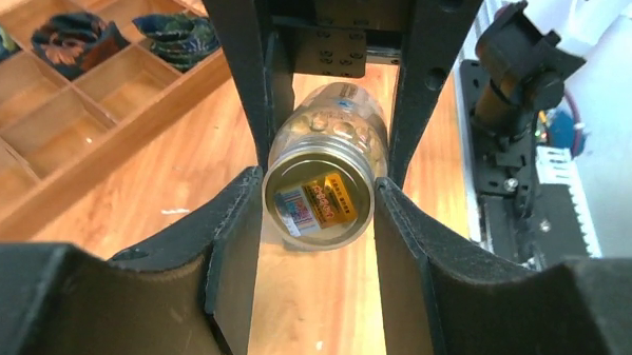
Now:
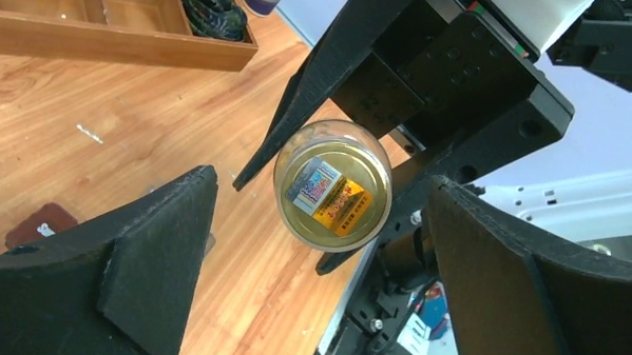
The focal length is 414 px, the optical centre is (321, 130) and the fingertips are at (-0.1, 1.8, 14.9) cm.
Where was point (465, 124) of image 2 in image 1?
[405, 28]
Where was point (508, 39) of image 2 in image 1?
out of view
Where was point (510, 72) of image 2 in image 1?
out of view
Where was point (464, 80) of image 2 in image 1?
out of view
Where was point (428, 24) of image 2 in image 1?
out of view
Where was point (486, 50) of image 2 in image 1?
out of view
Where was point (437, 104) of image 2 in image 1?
[372, 24]
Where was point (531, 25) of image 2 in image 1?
out of view
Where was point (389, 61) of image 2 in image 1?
[304, 20]
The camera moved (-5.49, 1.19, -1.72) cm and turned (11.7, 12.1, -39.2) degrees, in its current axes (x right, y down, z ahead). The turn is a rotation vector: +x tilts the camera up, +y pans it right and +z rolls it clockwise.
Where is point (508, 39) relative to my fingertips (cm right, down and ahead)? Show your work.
Match in image 1: out of view, so can't triangulate
Depth ≈ 16.2 cm
Right of the camera = (x - centre x) · depth / focal length = (508 - 321) · 16.2 / 414 = 7.3 cm
Down from the camera = (y - centre y) · depth / focal length = (39 - 130) · 16.2 / 414 = -3.6 cm
Offset = (right, down, depth) - fingertips = (7.3, -3.6, 16.2) - (-0.1, 1.8, 14.9) = (7.4, -5.4, 1.3) cm
Between the fingers? no
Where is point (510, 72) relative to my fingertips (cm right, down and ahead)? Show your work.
Match in image 1: out of view, so can't triangulate
Depth ≈ 16.4 cm
Right of the camera = (x - centre x) · depth / focal length = (510 - 321) · 16.4 / 414 = 7.5 cm
Down from the camera = (y - centre y) · depth / focal length = (72 - 130) · 16.4 / 414 = -2.3 cm
Offset = (right, down, depth) - fingertips = (7.5, -2.3, 16.4) - (-0.1, 1.8, 14.9) = (7.6, -4.1, 1.5) cm
Between the fingers? no
